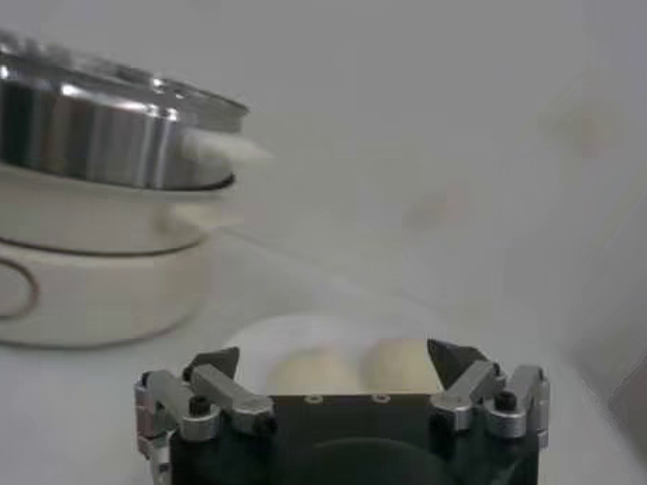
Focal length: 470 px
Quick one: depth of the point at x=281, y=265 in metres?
0.70 m
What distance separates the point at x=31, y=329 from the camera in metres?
0.32 m
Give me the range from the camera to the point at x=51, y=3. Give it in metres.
0.76 m
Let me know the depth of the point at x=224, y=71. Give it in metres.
0.72 m
